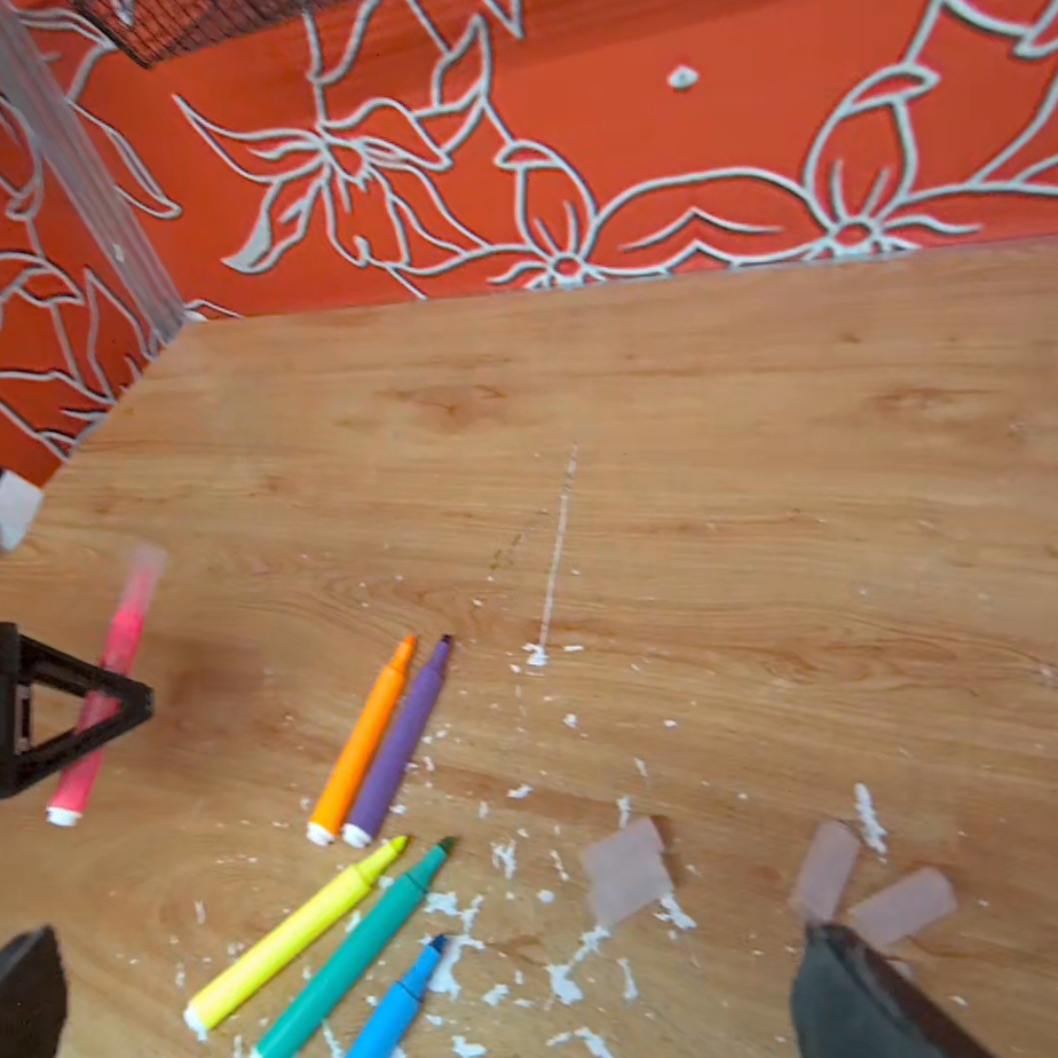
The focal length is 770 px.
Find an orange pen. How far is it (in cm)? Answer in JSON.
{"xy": [384, 695], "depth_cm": 44.6}
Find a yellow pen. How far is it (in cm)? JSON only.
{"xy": [223, 995], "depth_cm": 36.0}
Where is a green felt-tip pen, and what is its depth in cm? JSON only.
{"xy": [361, 947], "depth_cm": 35.5}
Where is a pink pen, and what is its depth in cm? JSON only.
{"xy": [102, 709], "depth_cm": 39.0}
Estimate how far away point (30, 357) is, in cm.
81.1
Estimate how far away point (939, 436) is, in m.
0.450
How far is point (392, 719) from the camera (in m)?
0.446
